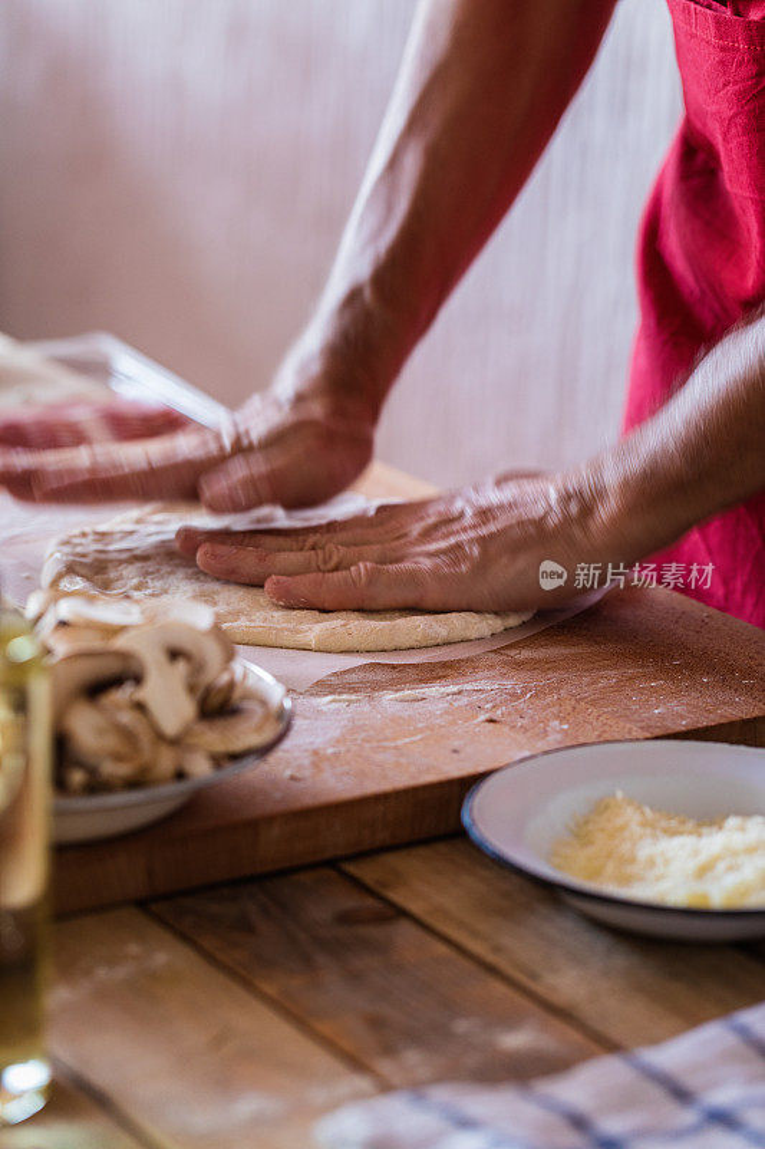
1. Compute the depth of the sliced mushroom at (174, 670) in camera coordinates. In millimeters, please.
842
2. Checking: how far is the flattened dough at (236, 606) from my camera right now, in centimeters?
121.1
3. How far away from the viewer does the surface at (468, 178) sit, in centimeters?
142.9
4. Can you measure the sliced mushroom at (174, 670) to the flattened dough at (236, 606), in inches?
14.5
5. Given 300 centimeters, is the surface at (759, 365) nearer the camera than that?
Yep.
